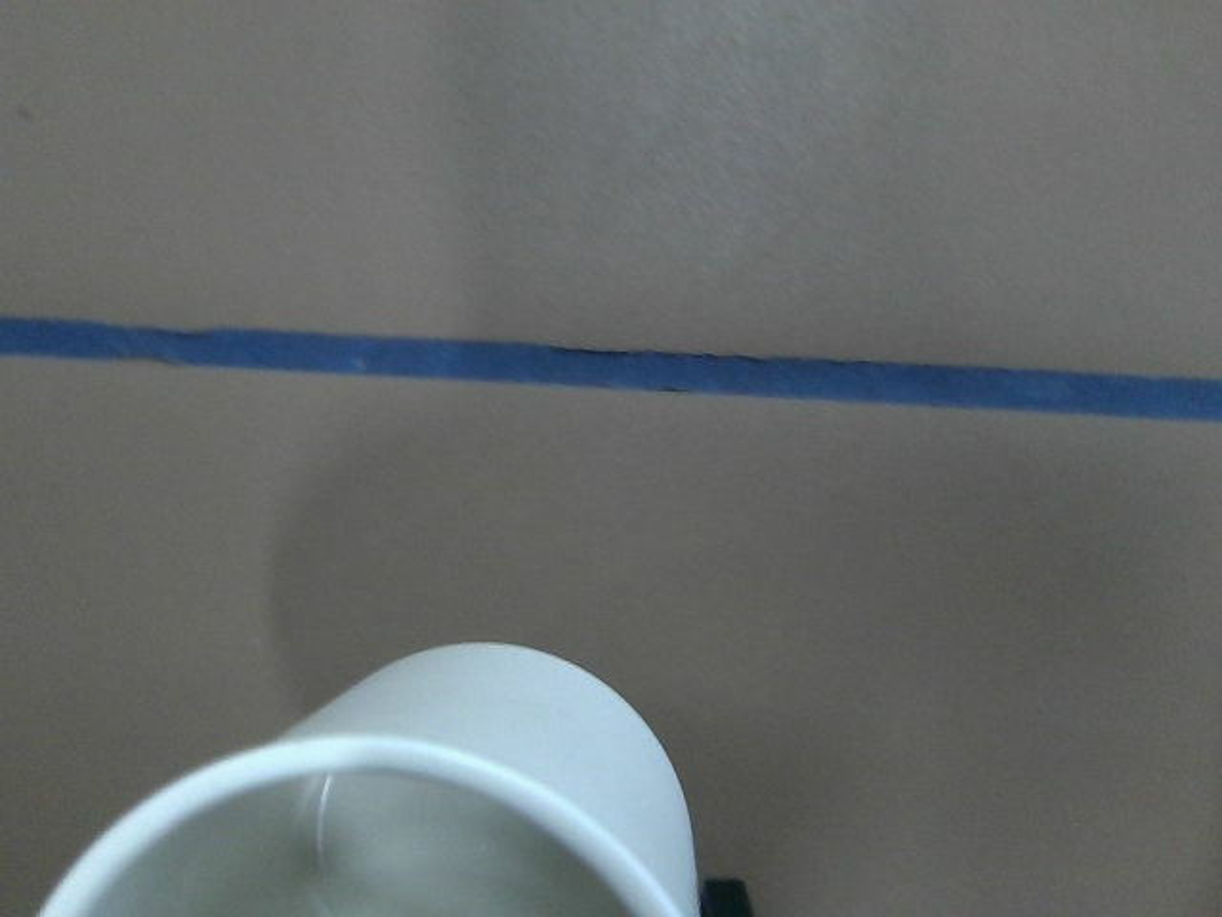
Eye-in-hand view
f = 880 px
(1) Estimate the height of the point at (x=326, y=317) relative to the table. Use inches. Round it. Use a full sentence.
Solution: Measured up from the table, the point at (x=326, y=317) is at 0 inches.
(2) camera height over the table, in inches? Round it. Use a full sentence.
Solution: The camera is 8 inches above the table.
